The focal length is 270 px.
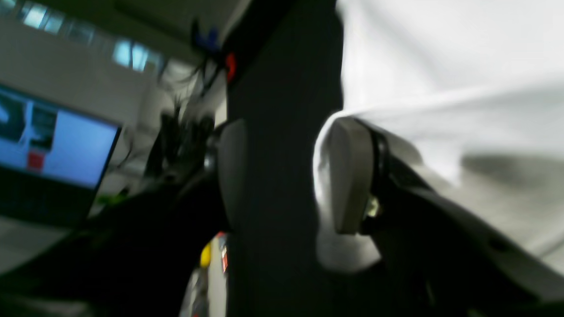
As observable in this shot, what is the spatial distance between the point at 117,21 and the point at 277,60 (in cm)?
41.9

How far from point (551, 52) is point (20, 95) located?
96.8cm

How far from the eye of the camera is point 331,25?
0.342m

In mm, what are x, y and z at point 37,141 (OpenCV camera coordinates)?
(-693, -49, 787)

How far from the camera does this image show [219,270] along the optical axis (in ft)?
1.462

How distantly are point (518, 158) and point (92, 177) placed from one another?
1.081m

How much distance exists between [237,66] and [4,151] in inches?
29.68

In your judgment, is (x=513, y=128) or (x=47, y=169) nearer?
(x=513, y=128)

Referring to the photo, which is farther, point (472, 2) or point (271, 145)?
point (271, 145)

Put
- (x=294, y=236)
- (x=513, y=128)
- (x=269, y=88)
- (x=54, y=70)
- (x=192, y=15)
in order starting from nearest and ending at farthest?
1. (x=513, y=128)
2. (x=294, y=236)
3. (x=269, y=88)
4. (x=192, y=15)
5. (x=54, y=70)

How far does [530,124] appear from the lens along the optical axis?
14.4cm

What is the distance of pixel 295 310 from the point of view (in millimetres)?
282

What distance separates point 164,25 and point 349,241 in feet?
2.107

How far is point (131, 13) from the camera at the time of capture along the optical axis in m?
0.601

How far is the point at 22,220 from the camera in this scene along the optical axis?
1.030 m

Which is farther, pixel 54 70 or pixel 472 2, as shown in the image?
pixel 54 70

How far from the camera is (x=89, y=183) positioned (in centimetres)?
93.3

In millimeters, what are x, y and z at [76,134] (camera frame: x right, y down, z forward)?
(-583, -67, 787)

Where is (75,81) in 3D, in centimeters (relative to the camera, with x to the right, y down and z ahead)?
(-125.7, -47.4, 168.9)

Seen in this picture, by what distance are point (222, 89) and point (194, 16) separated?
18.0 centimetres

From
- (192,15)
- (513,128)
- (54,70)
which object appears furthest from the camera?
(54,70)

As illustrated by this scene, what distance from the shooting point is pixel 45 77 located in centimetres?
160.4

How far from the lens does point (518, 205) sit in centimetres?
14.1
